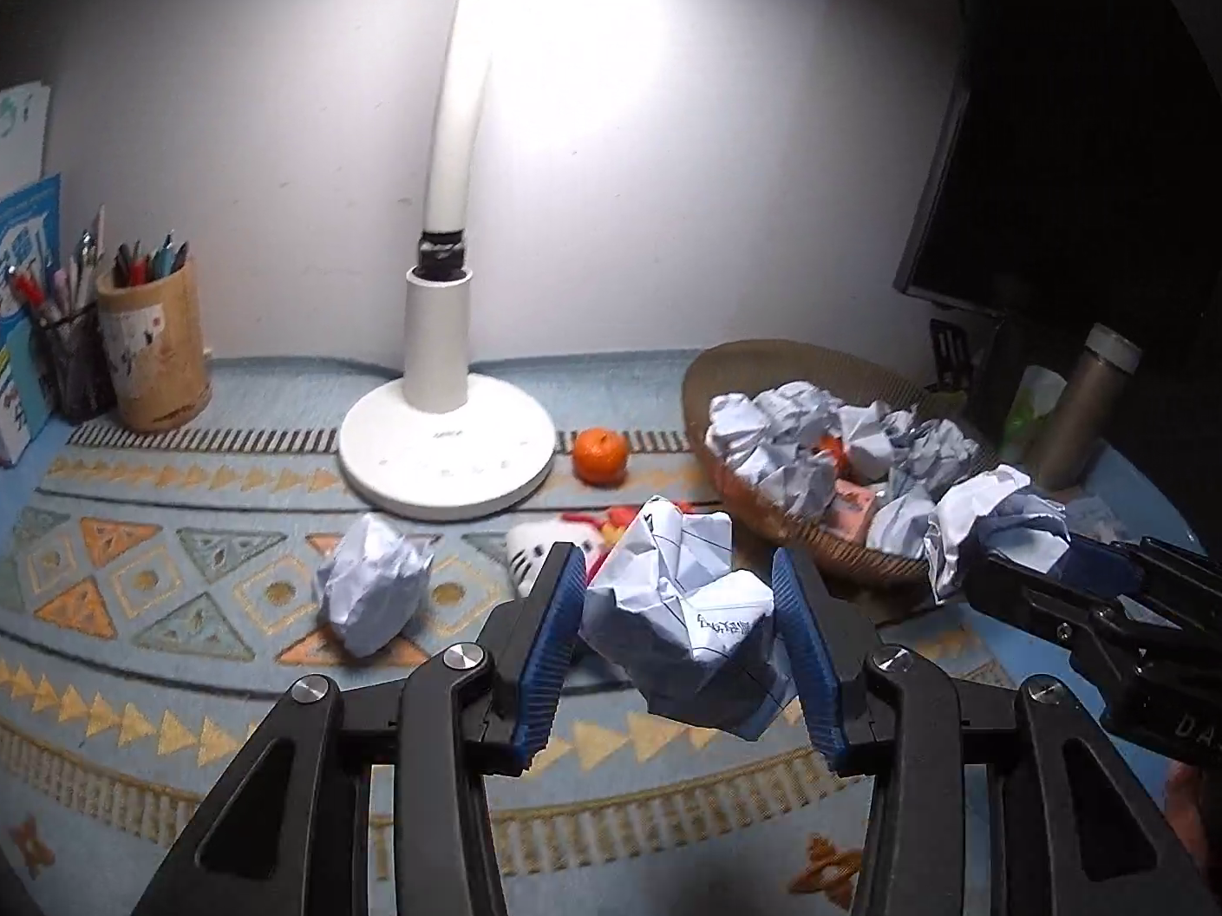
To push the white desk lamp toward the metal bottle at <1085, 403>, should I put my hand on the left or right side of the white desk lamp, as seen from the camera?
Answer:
left
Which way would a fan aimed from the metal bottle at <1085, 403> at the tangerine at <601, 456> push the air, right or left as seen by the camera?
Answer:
left
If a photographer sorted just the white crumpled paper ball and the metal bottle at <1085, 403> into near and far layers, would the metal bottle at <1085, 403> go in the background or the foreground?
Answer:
the background
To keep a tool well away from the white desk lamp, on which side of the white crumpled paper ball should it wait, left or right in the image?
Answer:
right
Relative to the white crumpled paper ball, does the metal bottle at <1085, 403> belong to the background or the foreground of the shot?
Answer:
the background
